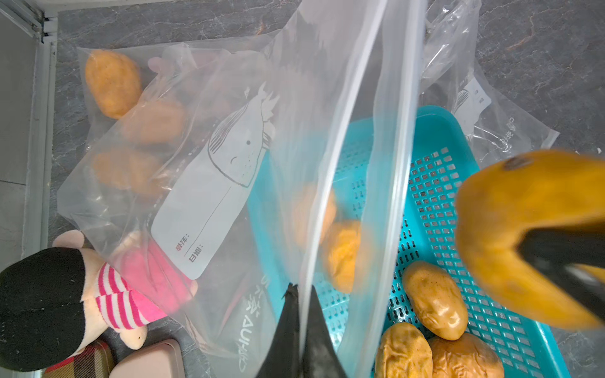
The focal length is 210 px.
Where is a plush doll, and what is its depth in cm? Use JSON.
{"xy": [66, 297], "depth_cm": 22.1}
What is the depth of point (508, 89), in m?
0.403
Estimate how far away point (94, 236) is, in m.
0.277
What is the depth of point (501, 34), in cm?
42.9
